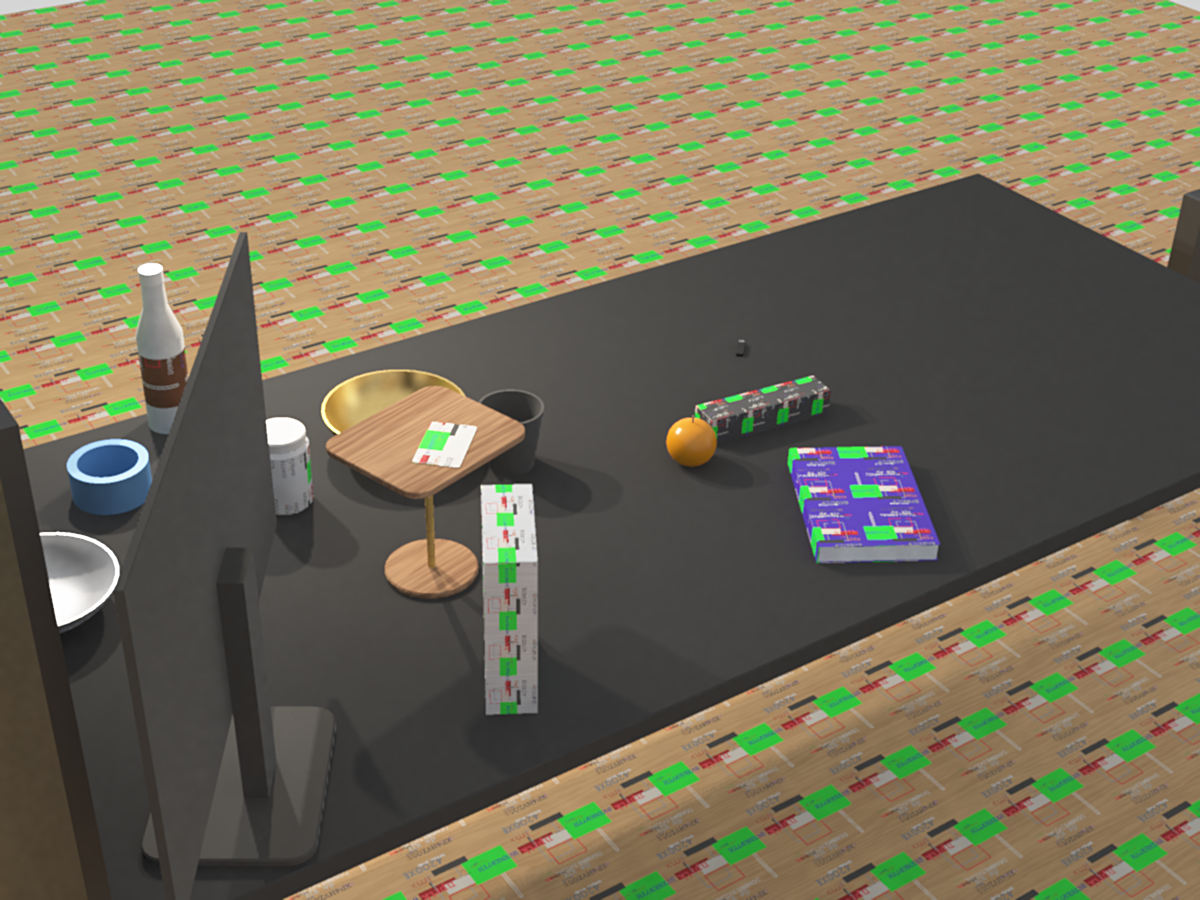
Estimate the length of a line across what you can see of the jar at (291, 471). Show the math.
Actual size ≈ 12.0 cm
Endpoints: (286, 418), (295, 513)
Size in the image = √((295 − 286)² + (513 − 418)²) = 95 px
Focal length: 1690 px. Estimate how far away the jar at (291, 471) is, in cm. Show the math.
Depth = focal length × actual size ÷ size in the image = 1690 × 12.0 ÷ 95 = 213.5 cm
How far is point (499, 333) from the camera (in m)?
2.51
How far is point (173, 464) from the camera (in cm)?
136.6
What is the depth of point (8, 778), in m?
1.69
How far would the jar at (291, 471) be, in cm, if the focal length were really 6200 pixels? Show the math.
Depth = focal length × actual size ÷ size in the image = 6200 × 12.0 ÷ 95 = 783.2 cm
